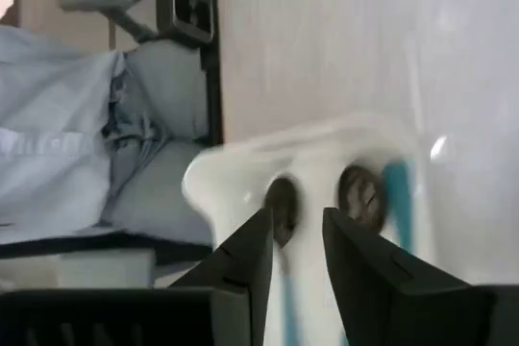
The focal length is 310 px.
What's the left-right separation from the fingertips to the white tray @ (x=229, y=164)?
Close to 4.1cm to the left.

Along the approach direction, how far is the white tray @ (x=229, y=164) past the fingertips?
The white tray @ (x=229, y=164) is 9.4cm ahead.

